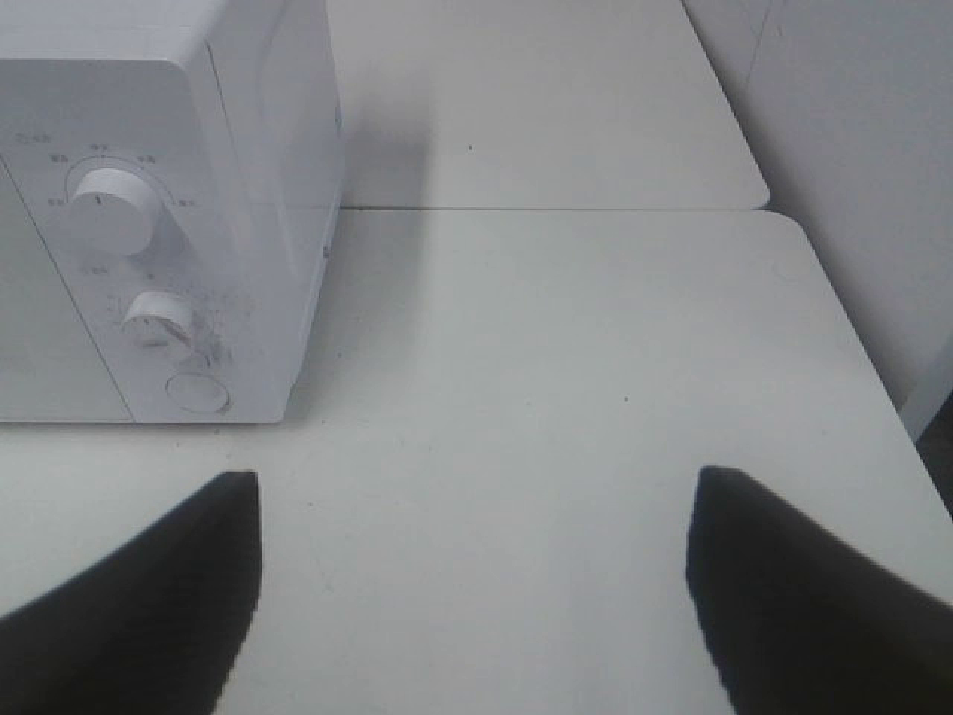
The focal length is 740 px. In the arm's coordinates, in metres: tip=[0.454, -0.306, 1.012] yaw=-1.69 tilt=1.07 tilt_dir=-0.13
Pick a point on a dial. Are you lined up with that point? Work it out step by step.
Dial: at (116, 212)
Spot straight below the gripper: below the picture
Error right in the picture ≈ -0.153 m
Error up in the picture ≈ 0.202 m
Picture right, in the arm's axes = (cos(yaw), sin(yaw)) = (cos(-1.69), sin(-1.69)) = (-0.119, -0.993)
Picture up, in the arm's axes = (-sin(yaw), cos(yaw)) = (0.993, -0.119)
Move = error right × picture right + error up × picture up = -0.153 × (-0.119, -0.993) + 0.202 × (0.993, -0.119) = (0.219, 0.128) m
New position = tip + move = (0.454, -0.306) + (0.219, 0.128) = (0.673, -0.178) m
Length of the move = √(0.219² + 0.128²) = 0.254 m
Lined up (within 0.02 m)? 0.254 ≥ 0.02, so no
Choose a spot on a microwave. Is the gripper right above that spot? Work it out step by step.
Microwave: at (173, 142)
Spot straight below the gripper: below the picture
Error right in the picture ≈ -0.126 m
Error up in the picture ≈ 0.221 m
Picture right, in the arm's axes = (cos(yaw), sin(yaw)) = (cos(-1.69), sin(-1.69)) = (-0.119, -0.993)
Picture up, in the arm's axes = (-sin(yaw), cos(yaw)) = (0.993, -0.119)
Move = error right × picture right + error up × picture up = -0.126 × (-0.119, -0.993) + 0.221 × (0.993, -0.119) = (0.234, 0.099) m
New position = tip + move = (0.454, -0.306) + (0.234, 0.099) = (0.688, -0.207) m
Length of the move = √(0.234² + 0.099²) = 0.254 m
Lined up (within 0.02 m)? 0.254 ≥ 0.02, so no
